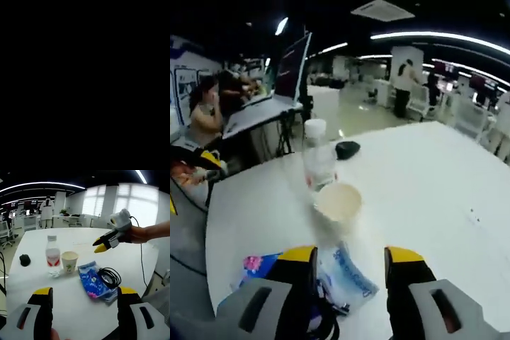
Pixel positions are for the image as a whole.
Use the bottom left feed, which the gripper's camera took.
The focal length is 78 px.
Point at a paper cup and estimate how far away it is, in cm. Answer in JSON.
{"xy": [69, 261], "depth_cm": 30.4}
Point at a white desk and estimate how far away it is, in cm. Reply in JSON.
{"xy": [75, 313], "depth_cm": 19.1}
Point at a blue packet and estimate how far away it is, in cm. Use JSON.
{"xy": [91, 282], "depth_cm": 29.0}
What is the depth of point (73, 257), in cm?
32.4
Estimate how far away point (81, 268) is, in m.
0.360
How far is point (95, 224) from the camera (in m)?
3.271
